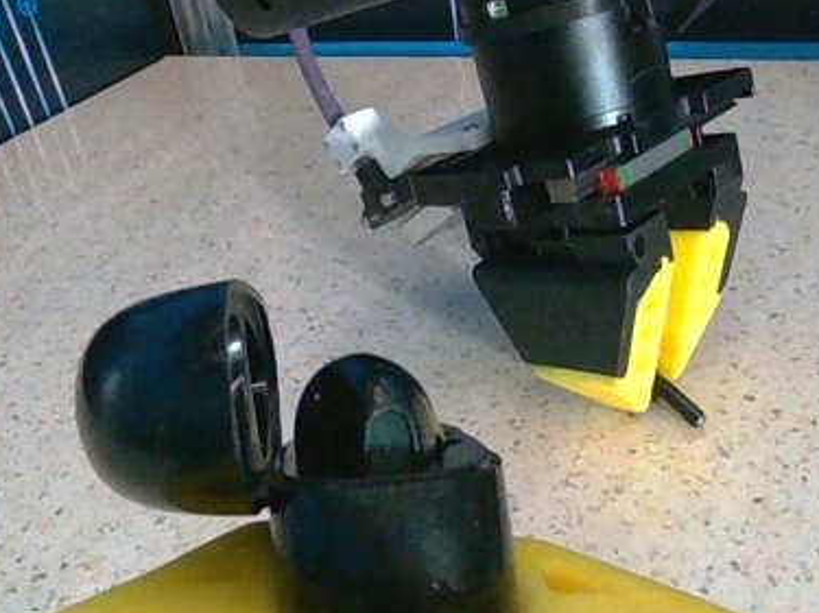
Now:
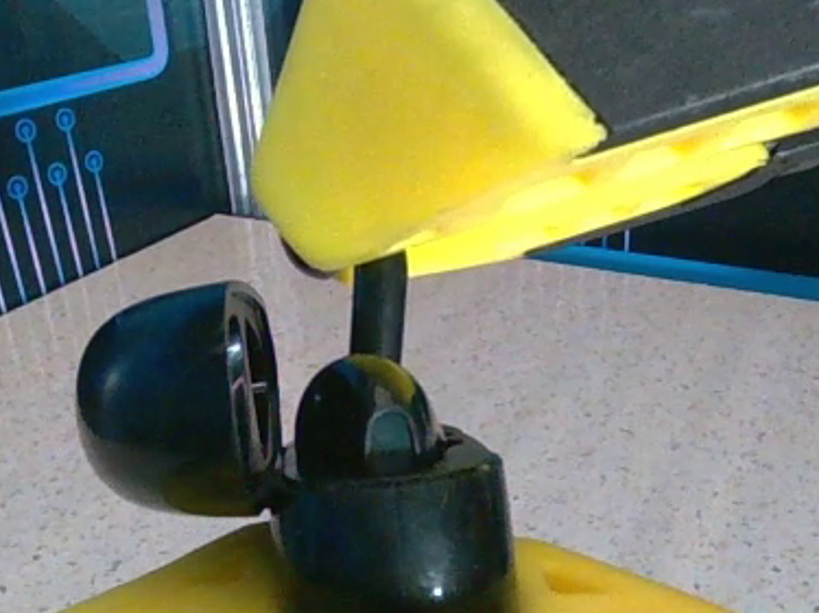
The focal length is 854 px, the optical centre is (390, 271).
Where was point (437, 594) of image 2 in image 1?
moved
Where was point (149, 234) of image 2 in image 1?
[99, 79]
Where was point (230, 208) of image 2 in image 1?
[181, 48]
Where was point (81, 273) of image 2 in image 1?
[32, 123]
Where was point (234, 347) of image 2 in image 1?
on the gripper
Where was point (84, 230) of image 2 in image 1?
[27, 77]
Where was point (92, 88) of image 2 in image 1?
out of view
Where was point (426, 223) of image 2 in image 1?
moved
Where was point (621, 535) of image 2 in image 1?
hidden
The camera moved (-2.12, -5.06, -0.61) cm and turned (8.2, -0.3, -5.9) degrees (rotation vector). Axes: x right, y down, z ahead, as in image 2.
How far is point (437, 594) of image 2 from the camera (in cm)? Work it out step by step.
Match in image 1: it moved, so can't triangulate
Depth: about 6.1 cm
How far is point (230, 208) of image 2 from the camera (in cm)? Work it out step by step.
Match in image 1: (181, 48)
Lens distortion: small
Corrected for the turn = (181, 48) rotated by (-8.2, 0.3, 5.9) degrees = (209, 155)
Shift in y = 155 - 208 = -53 px
Pixels from centre = 155 - 271 = -116 px
Depth = (focal length * move down - pixels from centre * move ahead) / shift = (854 * (-5.06) - (-116) * (-0.61)) / (-53) = (-4321.24 - 70.76) / (-53) = -4392 / (-53) = 82.9 cm
